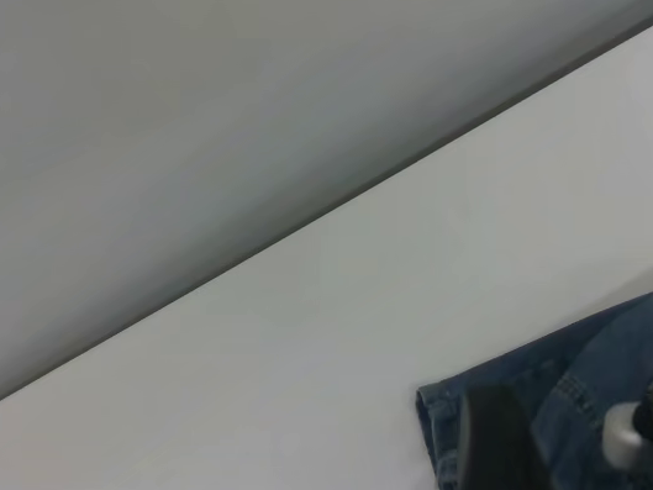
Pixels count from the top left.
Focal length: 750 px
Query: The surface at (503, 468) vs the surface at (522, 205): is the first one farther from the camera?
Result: no
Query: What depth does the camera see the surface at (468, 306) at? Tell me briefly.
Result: It's roughly 0.436m from the lens.
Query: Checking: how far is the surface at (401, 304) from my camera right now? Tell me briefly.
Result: Maybe 0.450m.
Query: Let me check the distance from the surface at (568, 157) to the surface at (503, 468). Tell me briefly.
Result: My estimate is 0.389m.
